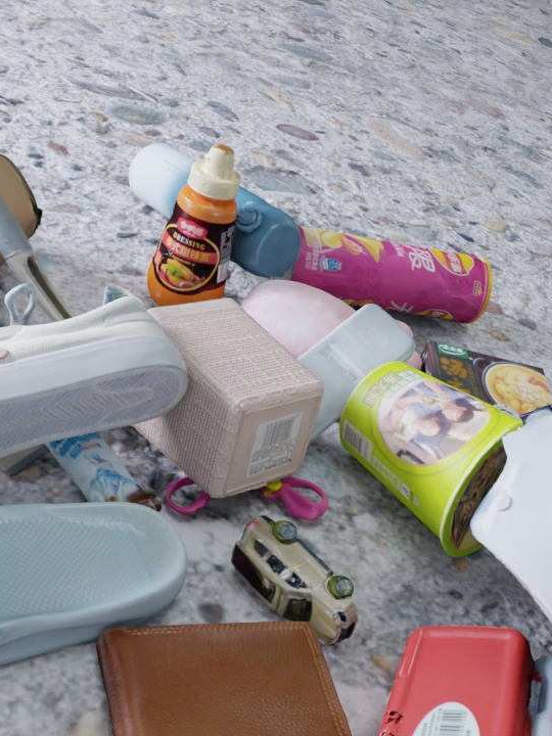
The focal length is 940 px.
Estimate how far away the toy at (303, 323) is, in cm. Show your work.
Opposite edges: (265, 281), (324, 337)
Real span across the line of sight: about 7.0 cm
Span in the image = sqrt((324 - 265)^2 + (337 - 281)^2) = 81 px
Distance from the camera = focal length * real span / span in the image = 940 * 7.0 / 81 = 81.2 cm
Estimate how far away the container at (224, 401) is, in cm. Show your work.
Opposite edges: (226, 298), (226, 497)
Real span across the line of sight: about 13.5 cm
Span in the image = 497 - 298 = 199 px
Distance from the camera = focal length * real span / span in the image = 940 * 13.5 / 199 = 63.8 cm
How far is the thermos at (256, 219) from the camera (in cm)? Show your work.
Opposite edges: (132, 161), (297, 260)
Real span across the line of sight: about 17.8 cm
Span in the image = sqrt((297 - 132)^2 + (260 - 161)^2) = 192 px
Distance from the camera = focal length * real span / span in the image = 940 * 17.8 / 192 = 87.1 cm
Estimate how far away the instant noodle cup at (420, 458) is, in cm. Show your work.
Opposite edges: (340, 415), (491, 487)
Real span across the line of sight: about 12.2 cm
Span in the image = sqrt((491 - 340)^2 + (487 - 415)^2) = 167 px
Distance from the camera = focal length * real span / span in the image = 940 * 12.2 / 167 = 68.7 cm
